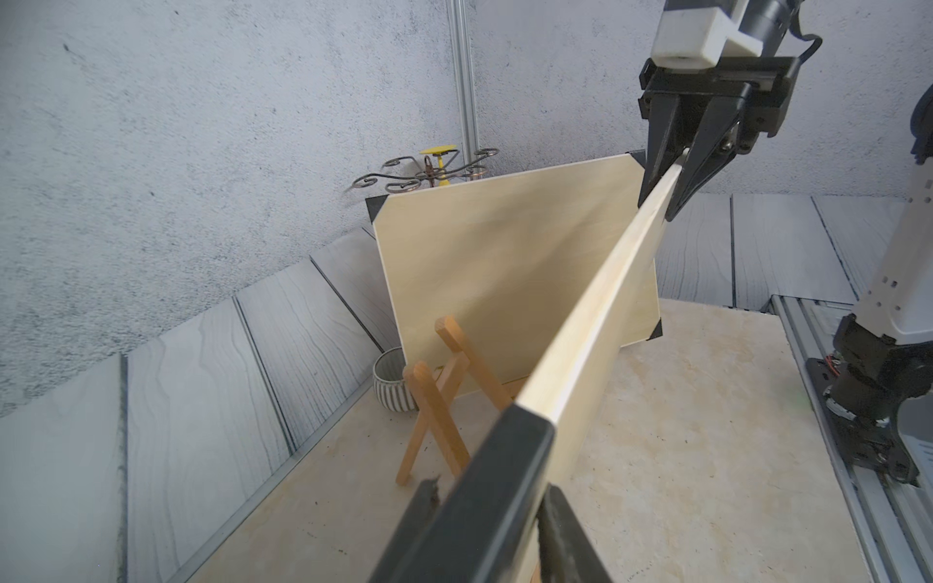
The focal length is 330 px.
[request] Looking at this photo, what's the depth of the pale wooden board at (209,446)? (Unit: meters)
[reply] roughly 0.416 meters
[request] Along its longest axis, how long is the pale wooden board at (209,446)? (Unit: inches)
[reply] roughly 10.8 inches
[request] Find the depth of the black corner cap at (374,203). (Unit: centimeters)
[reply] roughly 44.9 centimeters
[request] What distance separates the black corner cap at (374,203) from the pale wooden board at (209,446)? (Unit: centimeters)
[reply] roughly 36.4 centimeters
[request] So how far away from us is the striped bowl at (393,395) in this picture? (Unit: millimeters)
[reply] roughly 523 millimeters
